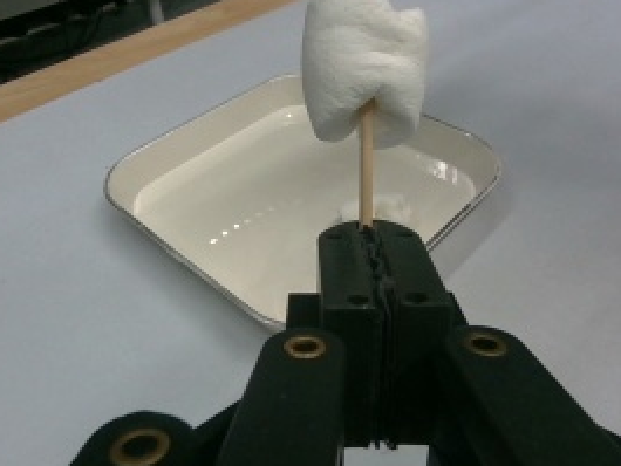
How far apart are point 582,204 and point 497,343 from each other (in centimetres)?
20.4

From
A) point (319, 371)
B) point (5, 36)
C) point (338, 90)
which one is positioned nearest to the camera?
point (319, 371)

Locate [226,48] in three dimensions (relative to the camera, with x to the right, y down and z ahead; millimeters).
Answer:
(-63, -139, 387)

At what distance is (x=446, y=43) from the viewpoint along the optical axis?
376 mm

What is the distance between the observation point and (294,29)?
405mm

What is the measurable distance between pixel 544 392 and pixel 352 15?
115 millimetres

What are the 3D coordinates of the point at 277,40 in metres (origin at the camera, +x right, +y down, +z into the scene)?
(-0.025, -0.146, 0.392)

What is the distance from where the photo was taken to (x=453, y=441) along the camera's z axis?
0.072 metres

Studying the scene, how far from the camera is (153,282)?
22.3cm

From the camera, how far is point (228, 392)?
18.3cm

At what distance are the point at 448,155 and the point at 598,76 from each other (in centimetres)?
15.0

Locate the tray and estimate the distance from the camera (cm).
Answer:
(172, 207), 25.5 cm

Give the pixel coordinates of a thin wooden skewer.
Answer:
[364,183]

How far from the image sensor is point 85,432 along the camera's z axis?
17.4 cm

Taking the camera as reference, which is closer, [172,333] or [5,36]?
[172,333]

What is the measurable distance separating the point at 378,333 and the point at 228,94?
28.6 centimetres

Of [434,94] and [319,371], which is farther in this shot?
[434,94]

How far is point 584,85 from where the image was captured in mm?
327

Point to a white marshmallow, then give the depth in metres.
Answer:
[364, 66], 0.143 metres

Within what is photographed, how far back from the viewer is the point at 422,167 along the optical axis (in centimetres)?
26.8
